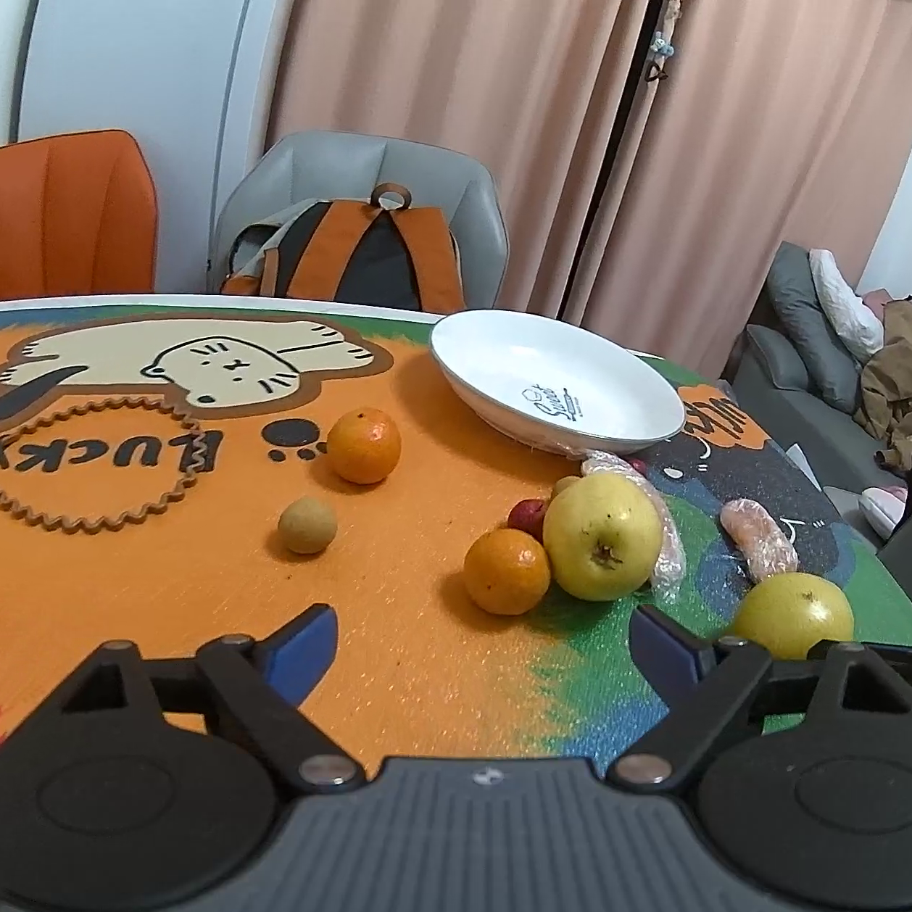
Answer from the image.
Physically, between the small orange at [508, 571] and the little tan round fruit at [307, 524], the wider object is the small orange.
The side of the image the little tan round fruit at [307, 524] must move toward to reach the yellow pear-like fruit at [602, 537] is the right.
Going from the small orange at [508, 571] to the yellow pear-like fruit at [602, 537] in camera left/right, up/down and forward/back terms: 41mm to the right, 15mm up and 3mm back.
